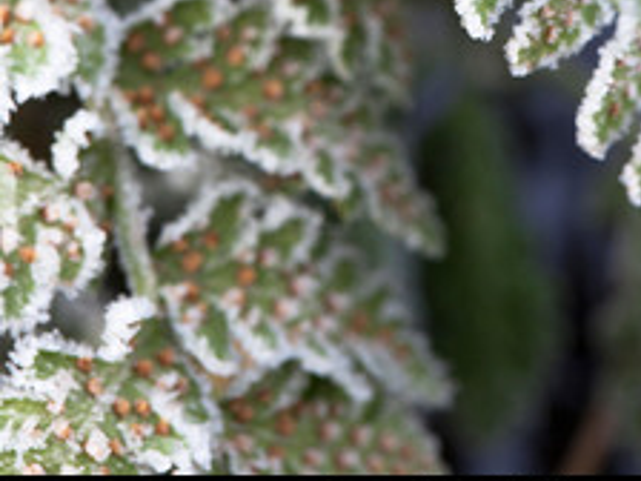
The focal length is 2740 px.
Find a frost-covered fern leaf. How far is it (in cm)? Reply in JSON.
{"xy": [258, 107], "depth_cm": 15.6}
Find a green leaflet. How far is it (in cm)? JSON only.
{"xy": [485, 276], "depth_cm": 20.0}
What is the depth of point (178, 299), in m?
0.151
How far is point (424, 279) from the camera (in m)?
0.203
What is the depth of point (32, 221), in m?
0.146
